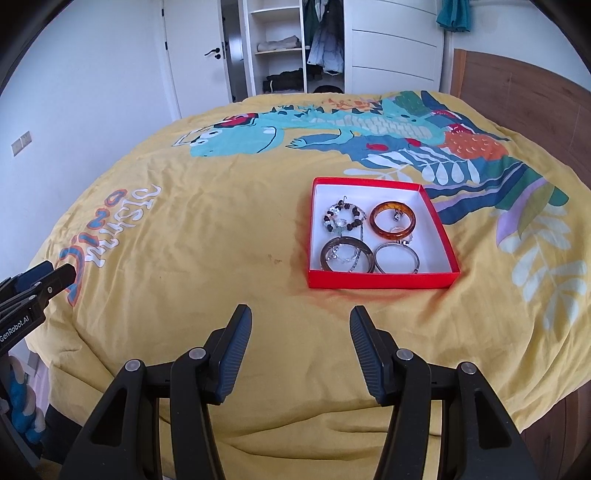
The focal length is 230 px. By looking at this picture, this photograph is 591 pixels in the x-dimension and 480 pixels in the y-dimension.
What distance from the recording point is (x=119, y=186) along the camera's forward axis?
544mm

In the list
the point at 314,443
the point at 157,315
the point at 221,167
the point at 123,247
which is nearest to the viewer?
the point at 314,443

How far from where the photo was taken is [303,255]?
0.321 metres

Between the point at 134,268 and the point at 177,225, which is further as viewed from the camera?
the point at 177,225

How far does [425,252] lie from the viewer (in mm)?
314

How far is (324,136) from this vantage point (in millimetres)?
609

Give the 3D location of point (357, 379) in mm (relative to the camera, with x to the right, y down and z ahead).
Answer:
(59, 132, 207)

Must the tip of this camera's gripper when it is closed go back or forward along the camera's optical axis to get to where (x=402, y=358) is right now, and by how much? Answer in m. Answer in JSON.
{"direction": "back", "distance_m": 0.059}

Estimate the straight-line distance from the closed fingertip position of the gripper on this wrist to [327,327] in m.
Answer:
0.129

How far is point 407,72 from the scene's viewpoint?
3.648 ft

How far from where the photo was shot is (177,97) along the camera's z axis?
5.777ft

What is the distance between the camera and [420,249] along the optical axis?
321mm

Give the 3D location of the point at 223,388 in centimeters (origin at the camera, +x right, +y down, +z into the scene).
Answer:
(-2.6, 4.6, 6.4)

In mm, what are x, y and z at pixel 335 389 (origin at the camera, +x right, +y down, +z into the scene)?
(36, 141, 203)

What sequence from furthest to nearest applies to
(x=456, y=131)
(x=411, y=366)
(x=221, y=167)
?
(x=456, y=131) → (x=221, y=167) → (x=411, y=366)

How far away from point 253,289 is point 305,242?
103 millimetres

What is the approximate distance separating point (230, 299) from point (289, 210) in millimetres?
188

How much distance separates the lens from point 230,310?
0.879 ft

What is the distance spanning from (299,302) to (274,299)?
0.104 feet

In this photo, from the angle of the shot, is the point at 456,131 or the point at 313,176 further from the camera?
the point at 456,131

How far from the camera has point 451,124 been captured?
0.618 m

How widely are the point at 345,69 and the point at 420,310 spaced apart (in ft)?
5.344

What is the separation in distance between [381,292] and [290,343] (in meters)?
0.126

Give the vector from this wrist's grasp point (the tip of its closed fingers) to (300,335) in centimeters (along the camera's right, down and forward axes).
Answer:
(-0.1, 5.5, 11.3)

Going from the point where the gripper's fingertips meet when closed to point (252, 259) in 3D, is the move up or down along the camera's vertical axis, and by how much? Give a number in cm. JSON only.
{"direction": "up", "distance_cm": 2.6}

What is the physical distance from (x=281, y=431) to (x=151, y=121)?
256.0 centimetres
